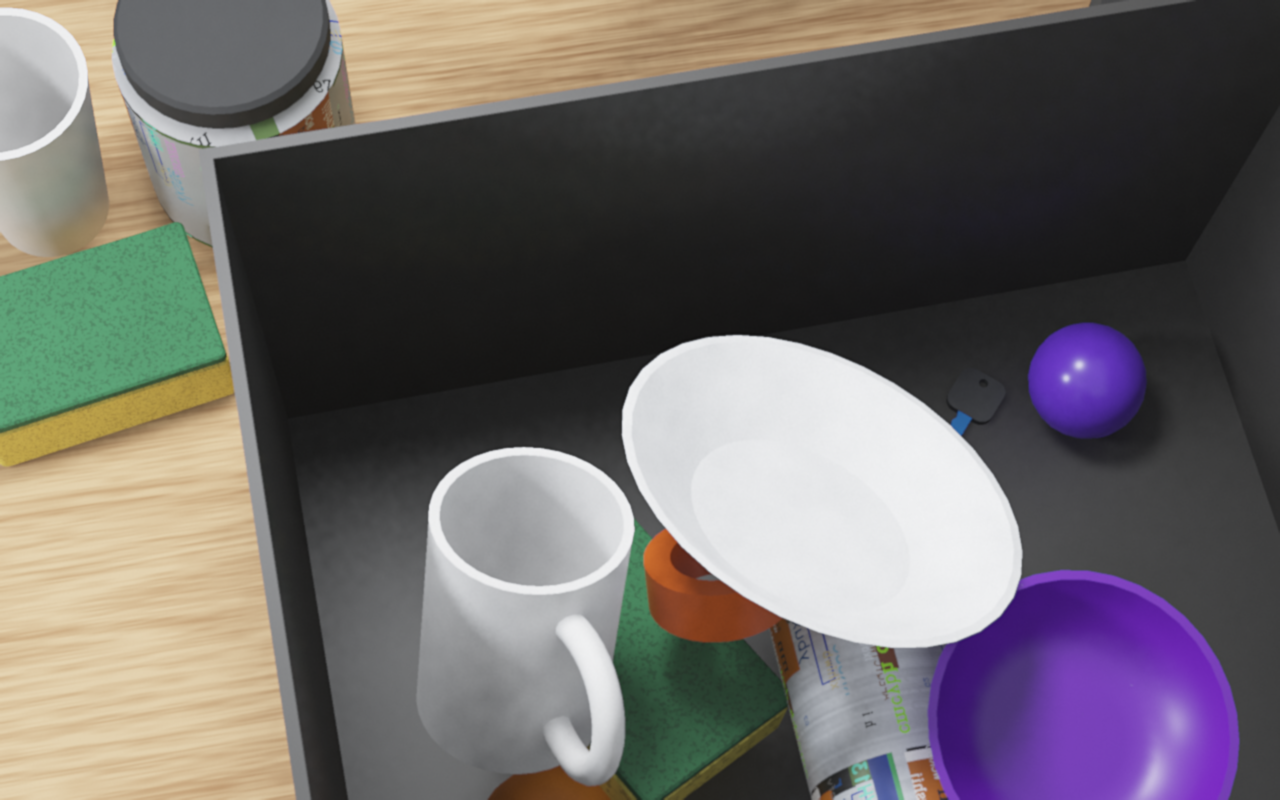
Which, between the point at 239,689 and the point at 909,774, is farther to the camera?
the point at 239,689

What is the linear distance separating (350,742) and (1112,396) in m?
0.332

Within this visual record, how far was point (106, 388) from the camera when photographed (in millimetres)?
848

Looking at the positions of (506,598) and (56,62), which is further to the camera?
(56,62)

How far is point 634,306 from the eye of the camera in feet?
2.807

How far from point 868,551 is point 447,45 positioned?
0.356 meters

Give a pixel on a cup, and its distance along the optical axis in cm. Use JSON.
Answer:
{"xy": [59, 166], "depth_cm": 84.2}

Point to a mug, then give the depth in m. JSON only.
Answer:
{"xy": [525, 637], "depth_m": 0.669}

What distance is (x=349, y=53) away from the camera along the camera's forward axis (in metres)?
0.959

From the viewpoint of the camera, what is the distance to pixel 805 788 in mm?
833

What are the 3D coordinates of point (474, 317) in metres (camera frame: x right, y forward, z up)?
(-0.064, 0.834, 0.032)

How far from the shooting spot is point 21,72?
87.3cm

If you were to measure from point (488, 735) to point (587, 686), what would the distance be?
6.2cm

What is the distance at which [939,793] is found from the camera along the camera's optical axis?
2.310ft

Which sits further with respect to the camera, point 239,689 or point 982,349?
point 982,349

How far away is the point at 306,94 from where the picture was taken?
2.729 feet

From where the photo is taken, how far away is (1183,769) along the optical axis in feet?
2.344

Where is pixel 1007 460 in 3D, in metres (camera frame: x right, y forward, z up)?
(0.153, 0.891, -0.025)

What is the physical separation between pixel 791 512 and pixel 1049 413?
187mm
